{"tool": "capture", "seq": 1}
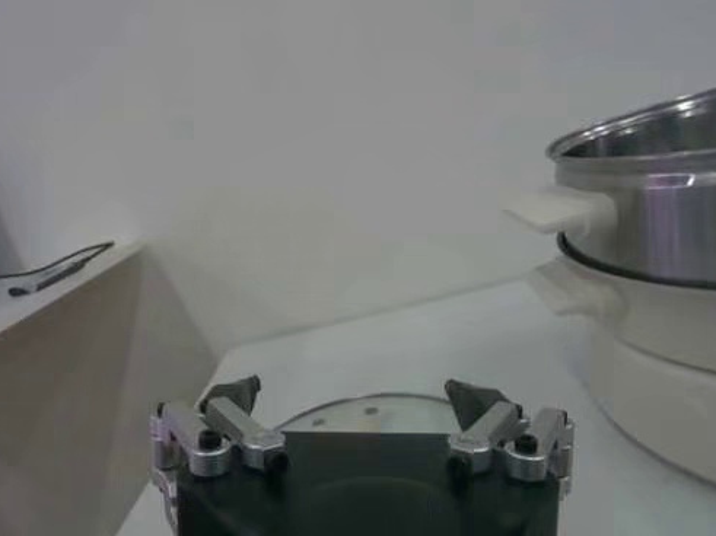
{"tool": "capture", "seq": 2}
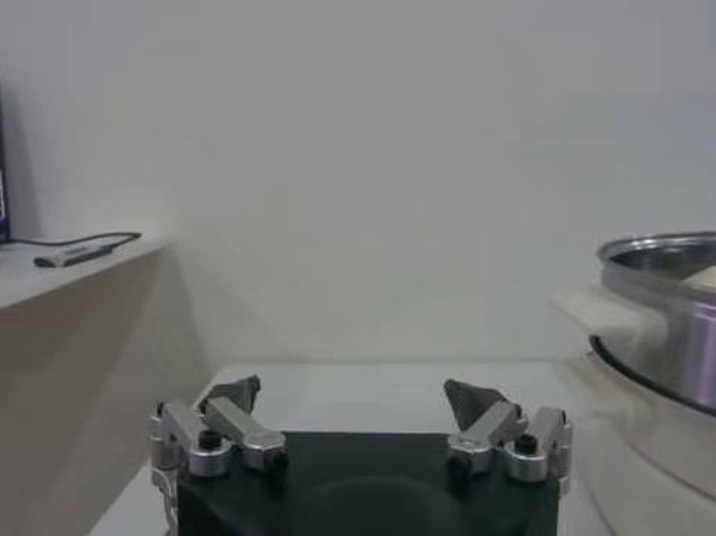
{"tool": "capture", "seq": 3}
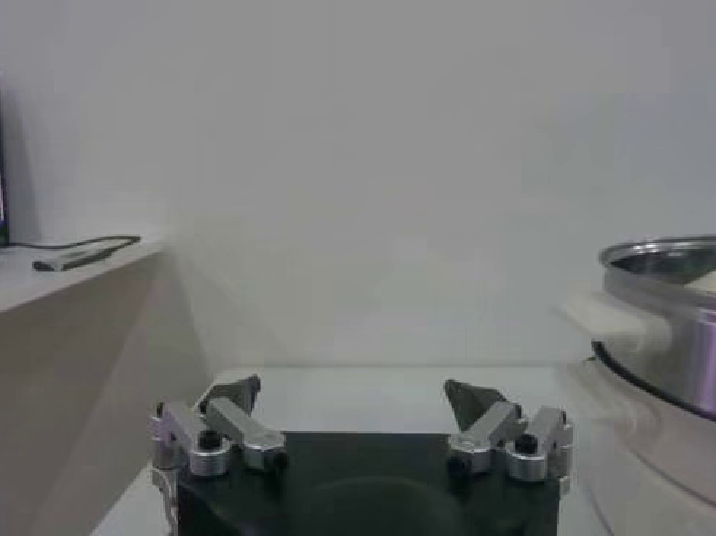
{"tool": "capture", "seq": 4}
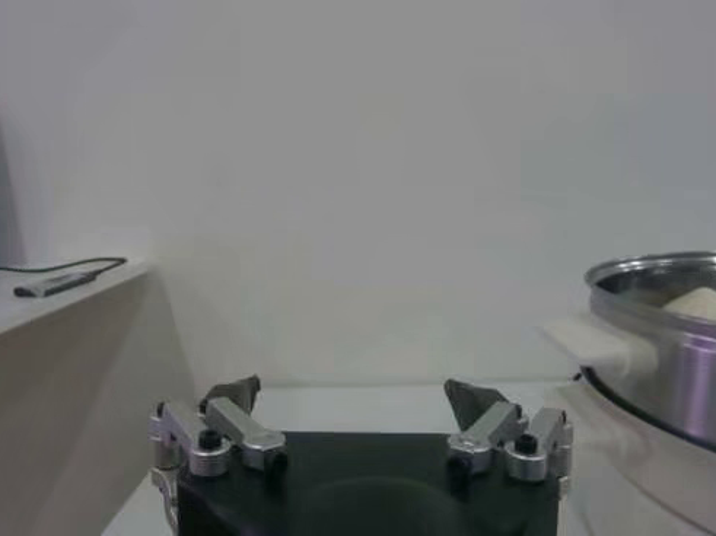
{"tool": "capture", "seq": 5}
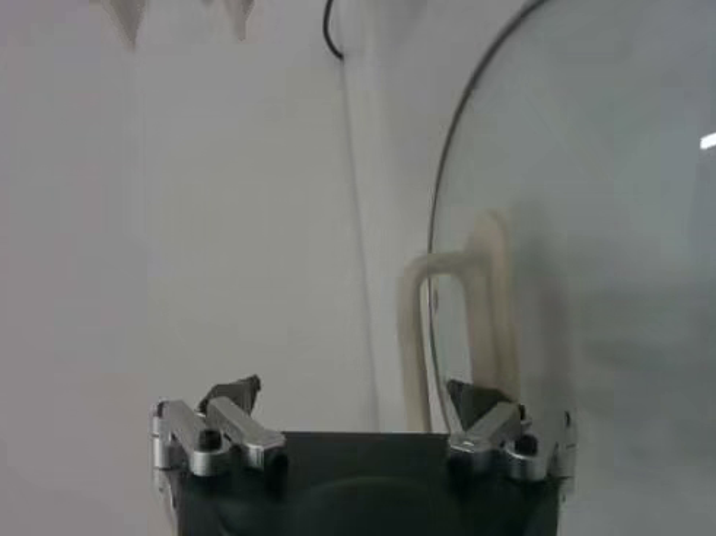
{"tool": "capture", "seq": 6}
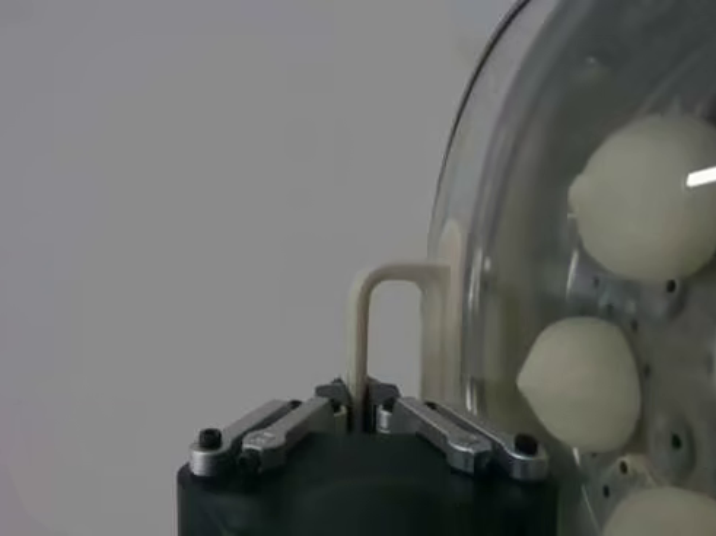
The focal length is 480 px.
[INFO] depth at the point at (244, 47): 0.58 m
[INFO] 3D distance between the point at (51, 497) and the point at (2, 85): 0.49 m
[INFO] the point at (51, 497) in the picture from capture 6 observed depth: 0.51 m
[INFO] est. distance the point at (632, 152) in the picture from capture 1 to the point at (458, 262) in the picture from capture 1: 0.30 m
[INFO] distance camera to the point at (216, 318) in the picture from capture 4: 0.71 m
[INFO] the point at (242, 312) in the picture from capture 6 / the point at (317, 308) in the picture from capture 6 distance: 0.08 m
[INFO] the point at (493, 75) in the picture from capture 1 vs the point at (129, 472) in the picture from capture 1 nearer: the point at (493, 75) in the picture from capture 1
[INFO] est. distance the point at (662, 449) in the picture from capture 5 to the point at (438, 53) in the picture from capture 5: 0.26 m
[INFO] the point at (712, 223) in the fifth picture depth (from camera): 0.15 m
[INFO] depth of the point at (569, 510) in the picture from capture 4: 0.43 m
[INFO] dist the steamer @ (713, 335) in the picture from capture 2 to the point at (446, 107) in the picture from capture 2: 0.47 m
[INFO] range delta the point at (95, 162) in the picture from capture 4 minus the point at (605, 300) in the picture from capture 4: 0.34 m
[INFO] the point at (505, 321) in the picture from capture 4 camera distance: 0.69 m
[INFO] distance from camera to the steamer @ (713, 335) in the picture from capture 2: 0.28 m
